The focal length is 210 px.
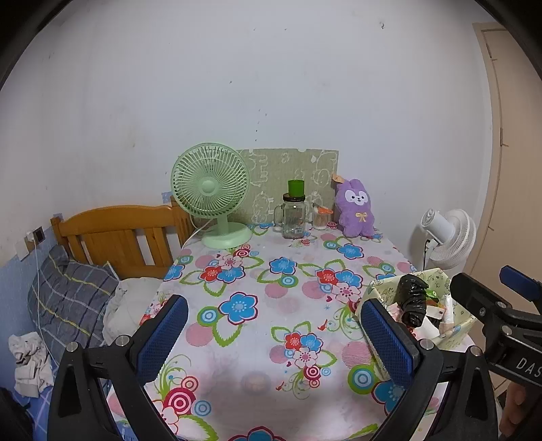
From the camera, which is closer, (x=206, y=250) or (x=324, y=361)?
(x=324, y=361)

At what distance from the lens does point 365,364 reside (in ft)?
0.92

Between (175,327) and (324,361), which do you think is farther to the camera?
(324,361)

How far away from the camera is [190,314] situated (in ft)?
1.29

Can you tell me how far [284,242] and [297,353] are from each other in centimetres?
39.8

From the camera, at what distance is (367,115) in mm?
636

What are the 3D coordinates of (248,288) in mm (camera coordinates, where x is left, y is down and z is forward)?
(57, 120, 475)

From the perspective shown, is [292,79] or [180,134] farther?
[180,134]

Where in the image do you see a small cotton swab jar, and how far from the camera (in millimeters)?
[319,219], 738 millimeters

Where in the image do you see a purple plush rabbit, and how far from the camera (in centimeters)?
(355, 209), 67.8 centimeters

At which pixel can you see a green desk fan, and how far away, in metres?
[212,200], 0.533 metres

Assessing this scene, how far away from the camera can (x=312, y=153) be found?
27.81 inches

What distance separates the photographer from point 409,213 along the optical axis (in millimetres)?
826

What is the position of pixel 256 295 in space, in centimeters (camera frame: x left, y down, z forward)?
(3.7, 13.1, 45.4)

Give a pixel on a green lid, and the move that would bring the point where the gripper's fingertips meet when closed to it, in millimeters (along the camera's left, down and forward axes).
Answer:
(296, 188), offset (-72, -184, 499)

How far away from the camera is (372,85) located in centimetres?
57.6

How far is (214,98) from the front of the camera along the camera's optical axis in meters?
0.59

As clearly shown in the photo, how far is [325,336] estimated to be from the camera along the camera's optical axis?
1.130ft

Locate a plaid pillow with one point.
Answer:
(67, 298)

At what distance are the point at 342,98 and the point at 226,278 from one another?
71.9 cm

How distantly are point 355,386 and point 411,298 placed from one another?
0.576ft

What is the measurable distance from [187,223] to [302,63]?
735 millimetres
